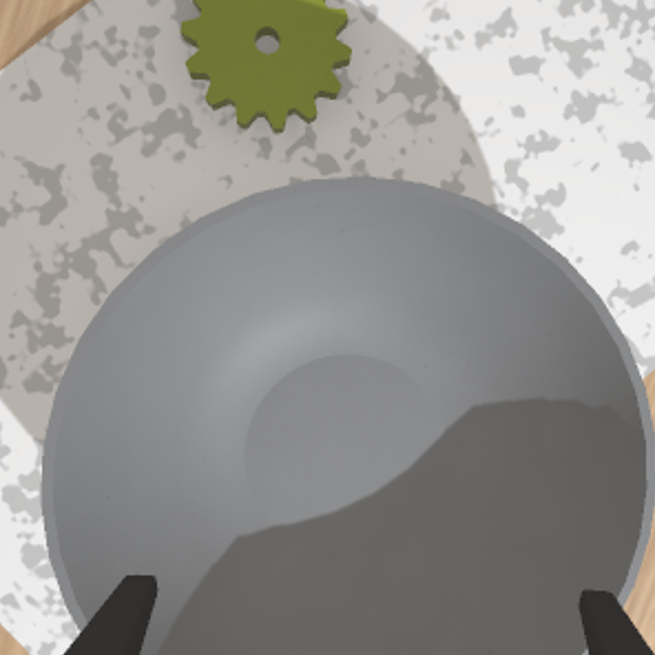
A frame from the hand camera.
(1) dist the bowl near 350,474 to the spot at 257,352? Measure in m. Digits only.
Solution: 0.051
(2) How far is the bowl near 350,474 from me, looking through this camera? Measure in m. Digits only.
Solution: 0.255
(3) Give the depth of the spot at 611,450 relative to the camera. Measure in m. Digits only.
Solution: 0.221
(4) Tell me the distance from the viewpoint to the gear near 255,16. Measure in m. Digits only.
Solution: 0.245
(5) What is the depth value of the spot at 200,481? Measure in m. Digits only.
Solution: 0.248
